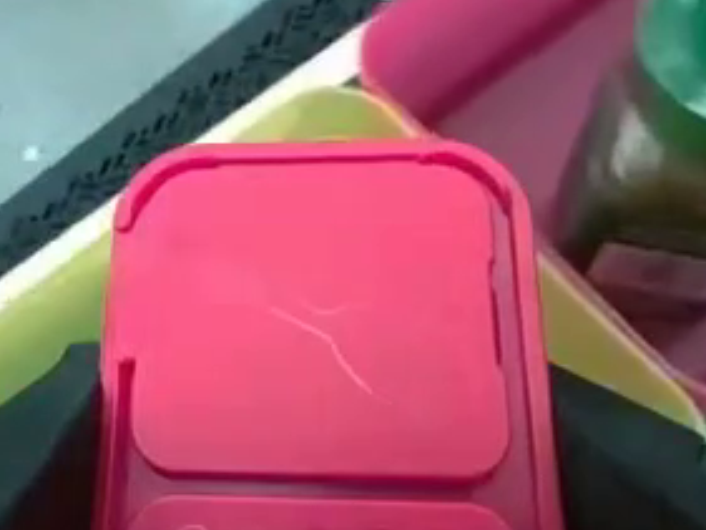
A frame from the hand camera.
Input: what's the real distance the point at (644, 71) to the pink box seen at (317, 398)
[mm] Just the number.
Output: 106
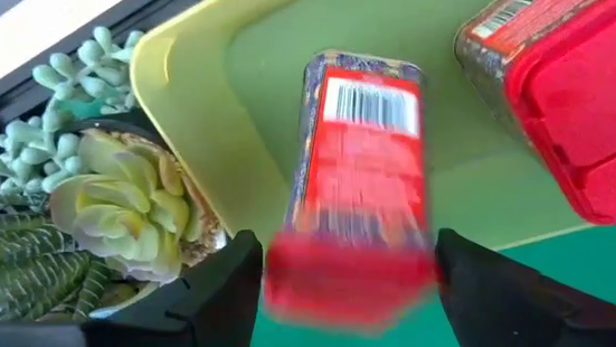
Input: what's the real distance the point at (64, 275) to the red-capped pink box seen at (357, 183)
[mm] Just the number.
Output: 112
